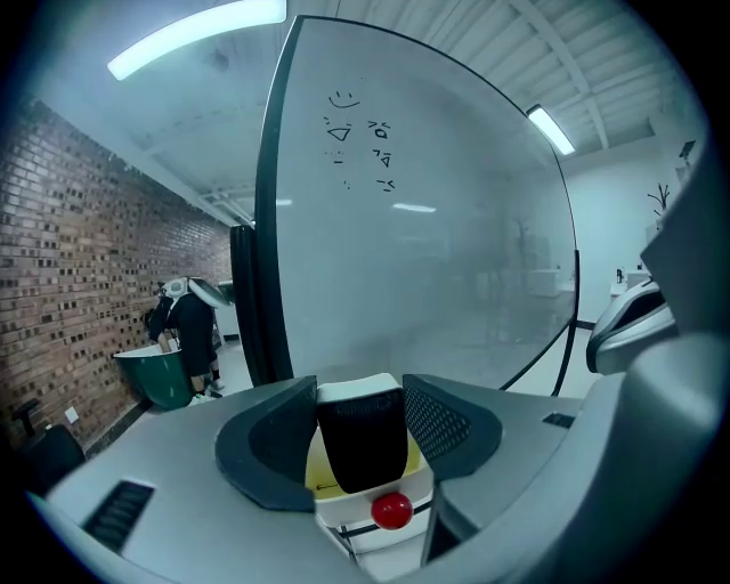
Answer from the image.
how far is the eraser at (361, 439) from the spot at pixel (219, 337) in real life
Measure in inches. 137.6
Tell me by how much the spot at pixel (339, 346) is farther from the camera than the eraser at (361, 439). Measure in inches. 3.3
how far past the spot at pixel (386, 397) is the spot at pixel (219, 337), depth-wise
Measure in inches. 91.7
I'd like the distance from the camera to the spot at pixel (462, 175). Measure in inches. 8.3
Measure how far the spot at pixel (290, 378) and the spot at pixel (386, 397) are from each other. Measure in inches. 4.4
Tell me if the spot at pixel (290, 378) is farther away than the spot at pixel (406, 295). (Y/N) N
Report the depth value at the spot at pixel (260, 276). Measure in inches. 5.6
